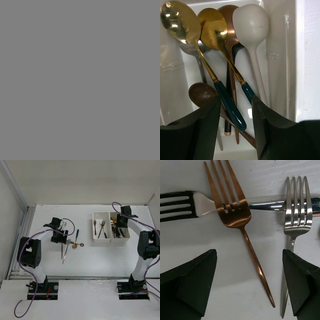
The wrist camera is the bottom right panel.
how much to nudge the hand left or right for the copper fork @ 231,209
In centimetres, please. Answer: Looks like 1.5 cm to the left.
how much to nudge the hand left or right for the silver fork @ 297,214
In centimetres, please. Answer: Looks like 4.7 cm to the right.
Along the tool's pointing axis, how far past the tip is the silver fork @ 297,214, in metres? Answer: 0.024 m.
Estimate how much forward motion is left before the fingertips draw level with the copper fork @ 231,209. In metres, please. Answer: 0.025 m forward.
